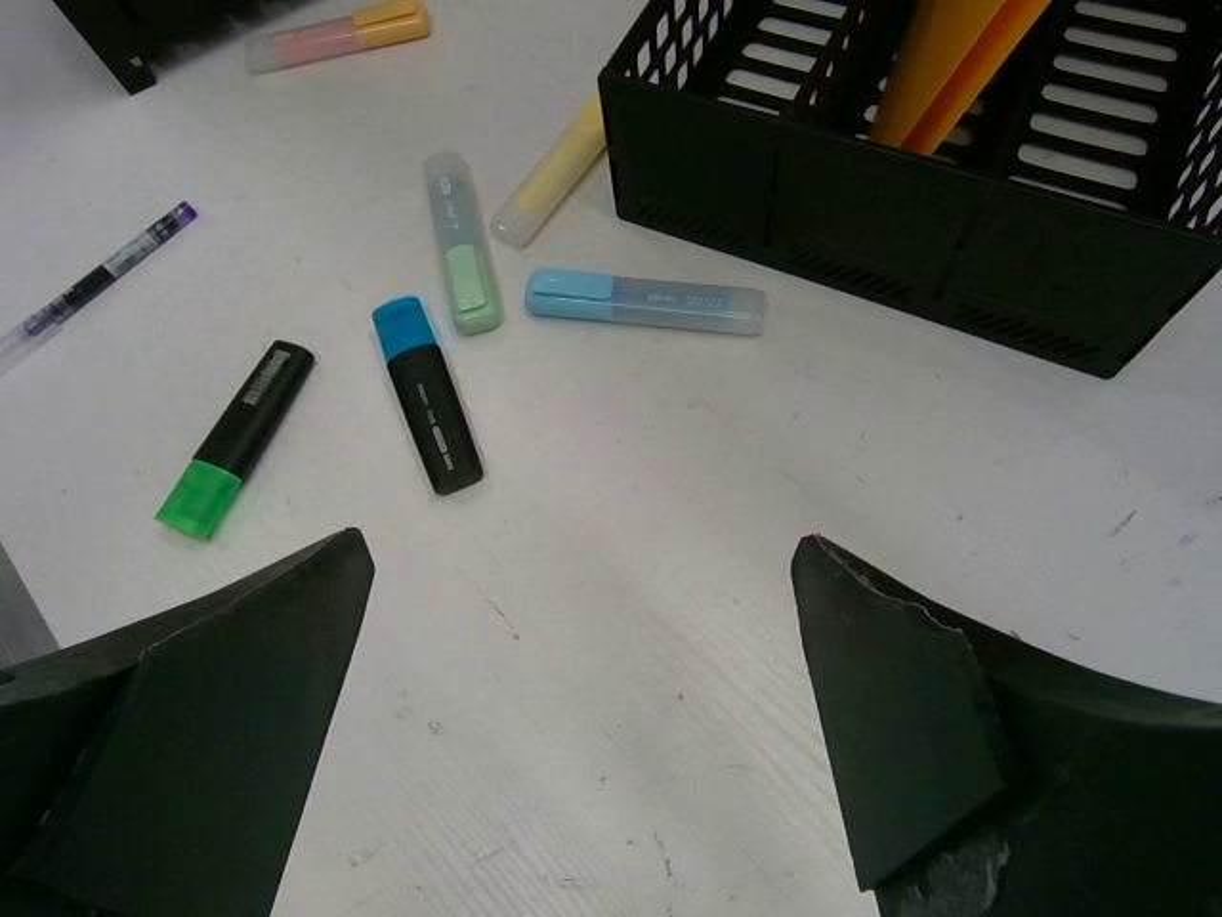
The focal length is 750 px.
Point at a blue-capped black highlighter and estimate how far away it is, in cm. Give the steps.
Pixel: (417, 367)
Edges: (402, 404), (452, 385)
Apparent size = sqrt((452 - 402)**2 + (404 - 385)**2) = 53 px
True size ~ 2.5 cm
Depth = focal length * true size / apparent size = 750 * 2.5 / 53 = 35.4 cm
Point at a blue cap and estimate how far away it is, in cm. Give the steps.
Pixel: (401, 323)
Edges: (379, 334), (426, 318)
Apparent size = sqrt((426 - 379)**2 + (334 - 318)**2) = 50 px
True size ~ 2.4 cm
Depth = focal length * true size / apparent size = 750 * 2.4 / 50 = 36.0 cm
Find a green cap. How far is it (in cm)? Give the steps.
Pixel: (205, 491)
Edges: (181, 530), (220, 469)
Apparent size = sqrt((220 - 181)**2 + (530 - 469)**2) = 72 px
True size ~ 3.2 cm
Depth = focal length * true size / apparent size = 750 * 3.2 / 72 = 33.3 cm
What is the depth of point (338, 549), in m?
0.136
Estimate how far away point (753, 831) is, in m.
0.276
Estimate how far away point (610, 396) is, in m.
0.357
